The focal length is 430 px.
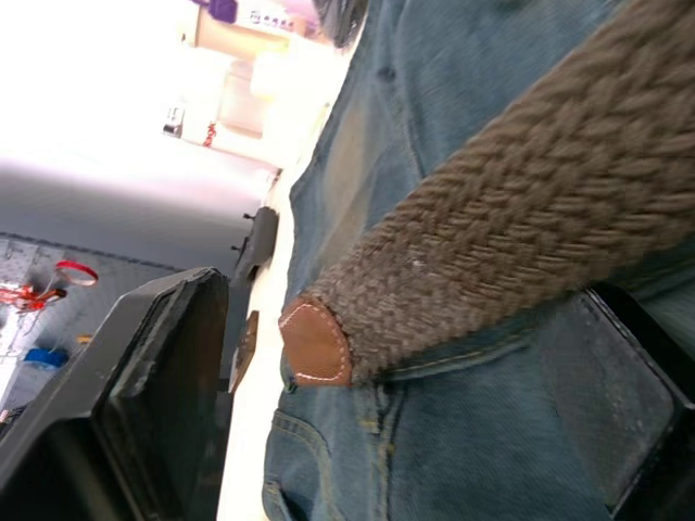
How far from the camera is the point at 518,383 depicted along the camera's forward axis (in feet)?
0.358

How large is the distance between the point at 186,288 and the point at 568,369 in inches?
2.97

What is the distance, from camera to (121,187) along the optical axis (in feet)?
3.033

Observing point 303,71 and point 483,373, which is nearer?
point 483,373

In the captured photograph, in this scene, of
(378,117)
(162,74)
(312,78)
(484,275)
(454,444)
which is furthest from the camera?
(162,74)

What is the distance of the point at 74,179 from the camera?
914 millimetres

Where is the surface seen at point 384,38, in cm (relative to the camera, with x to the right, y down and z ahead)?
(3.1, -16.8, 32.6)

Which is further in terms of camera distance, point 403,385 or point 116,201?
point 116,201

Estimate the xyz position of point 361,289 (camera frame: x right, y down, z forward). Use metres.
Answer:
(0.005, 0.011, 0.134)

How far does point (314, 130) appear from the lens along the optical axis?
1.946 feet

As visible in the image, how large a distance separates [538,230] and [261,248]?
2.111ft

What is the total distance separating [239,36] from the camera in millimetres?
563

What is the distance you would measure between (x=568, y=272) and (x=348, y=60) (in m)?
0.485

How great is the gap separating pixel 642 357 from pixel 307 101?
547 mm

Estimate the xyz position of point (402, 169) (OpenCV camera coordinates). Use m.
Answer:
(0.033, -0.049, 0.241)

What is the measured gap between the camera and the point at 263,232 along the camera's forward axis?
70.6cm

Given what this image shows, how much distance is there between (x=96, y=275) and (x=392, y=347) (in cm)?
103.0

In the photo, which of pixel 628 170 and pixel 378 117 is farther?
pixel 378 117

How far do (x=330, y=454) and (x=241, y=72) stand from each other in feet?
2.099

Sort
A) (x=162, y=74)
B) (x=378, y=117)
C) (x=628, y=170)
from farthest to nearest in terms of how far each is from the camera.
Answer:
(x=162, y=74)
(x=378, y=117)
(x=628, y=170)

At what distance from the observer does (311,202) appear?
488 mm

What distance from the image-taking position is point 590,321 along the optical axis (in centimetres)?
7.7

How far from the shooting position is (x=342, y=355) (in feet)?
0.477
